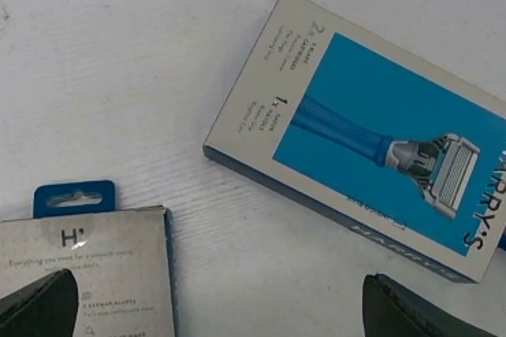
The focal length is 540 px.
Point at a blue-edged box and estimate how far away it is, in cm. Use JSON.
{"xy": [334, 118], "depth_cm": 32.8}
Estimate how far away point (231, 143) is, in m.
0.323
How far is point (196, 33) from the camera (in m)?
0.361
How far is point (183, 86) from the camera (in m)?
0.357
